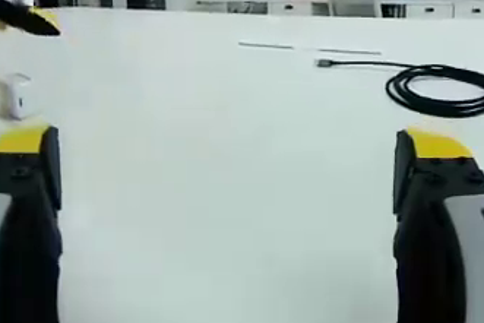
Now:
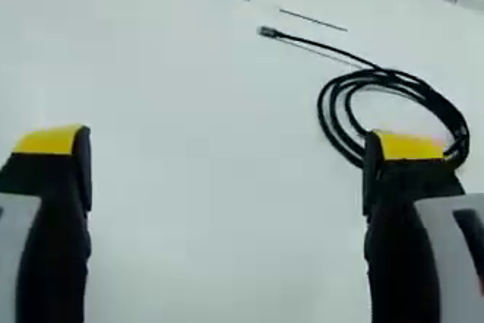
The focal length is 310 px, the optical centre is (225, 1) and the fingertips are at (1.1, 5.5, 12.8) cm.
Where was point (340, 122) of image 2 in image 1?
[409, 98]
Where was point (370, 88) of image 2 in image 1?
[418, 78]
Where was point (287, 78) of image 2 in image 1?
[351, 95]
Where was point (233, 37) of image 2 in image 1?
[291, 76]
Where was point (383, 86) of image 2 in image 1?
[426, 76]
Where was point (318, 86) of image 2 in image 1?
[381, 89]
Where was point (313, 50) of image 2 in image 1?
[366, 67]
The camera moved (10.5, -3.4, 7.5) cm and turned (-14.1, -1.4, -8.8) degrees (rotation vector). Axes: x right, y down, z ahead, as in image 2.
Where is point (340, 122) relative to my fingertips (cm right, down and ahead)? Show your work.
Same point in image 1: (409, 98)
Lens distortion: too large to triangulate
Estimated depth: about 22.7 cm
Right of the camera: about 9.4 cm
Down from the camera: about 10.0 cm
Offset = (right, down, depth) - fingertips = (9.4, 10.0, 22.7) - (1.1, 5.5, 12.8) = (8.3, 4.5, 9.9) cm
Between the fingers? no
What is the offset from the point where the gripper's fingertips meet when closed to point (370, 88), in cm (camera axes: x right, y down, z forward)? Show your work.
Same point in image 1: (418, 78)
Lens distortion: too large to triangulate
Estimated depth: about 28.3 cm
Right of the camera: about 14.8 cm
Down from the camera: about 8.9 cm
Offset = (right, down, depth) - fingertips = (14.8, 8.9, 28.3) - (1.1, 5.5, 12.8) = (13.7, 3.4, 15.5) cm
Between the fingers? no
